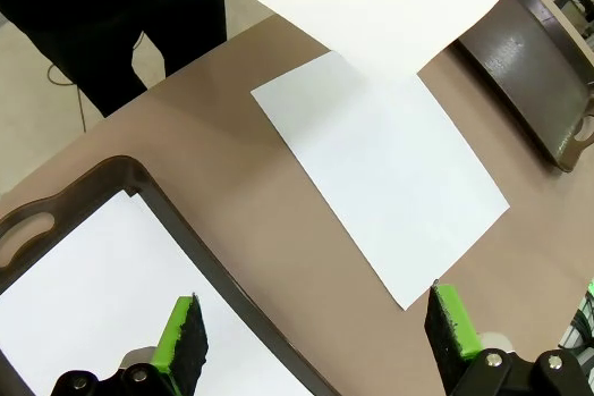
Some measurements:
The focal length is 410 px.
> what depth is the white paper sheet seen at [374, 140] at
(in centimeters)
47 cm
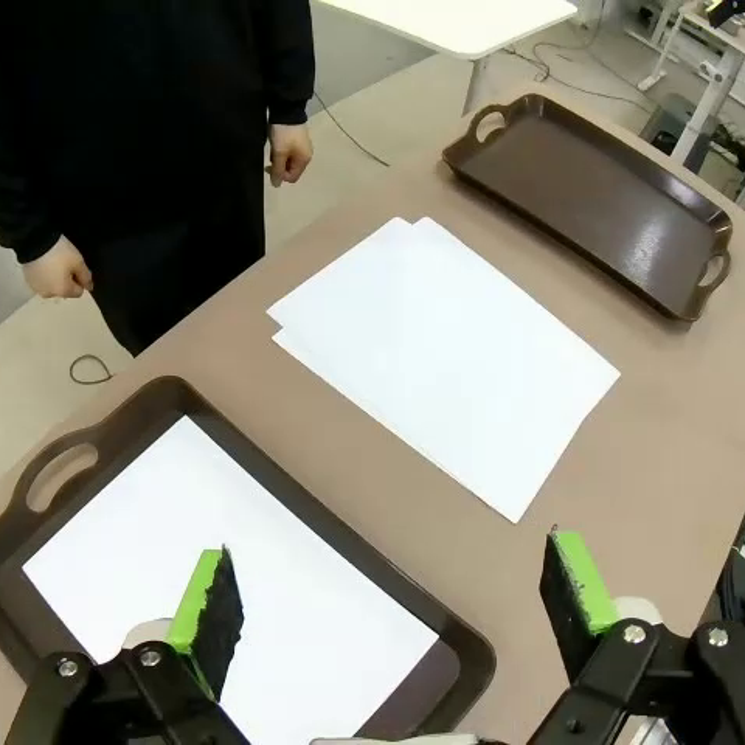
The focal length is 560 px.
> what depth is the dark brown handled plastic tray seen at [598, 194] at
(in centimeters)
72 cm
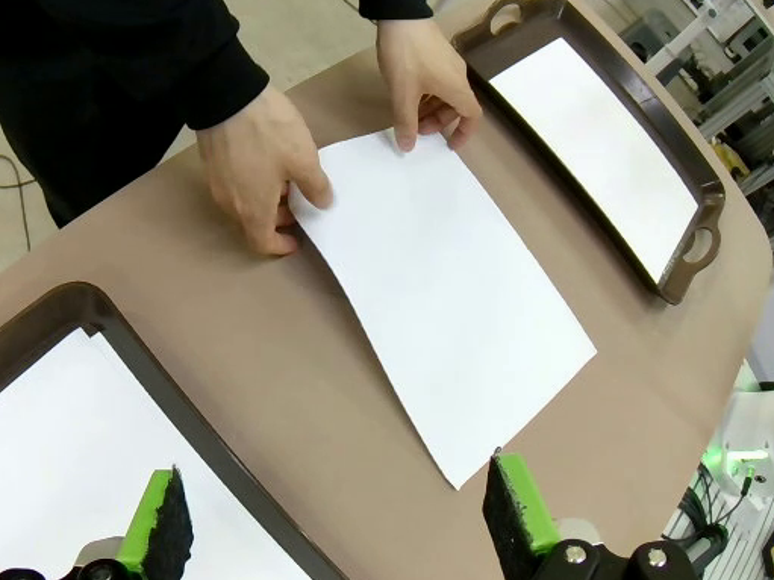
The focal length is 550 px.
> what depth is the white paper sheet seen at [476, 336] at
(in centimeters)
47 cm
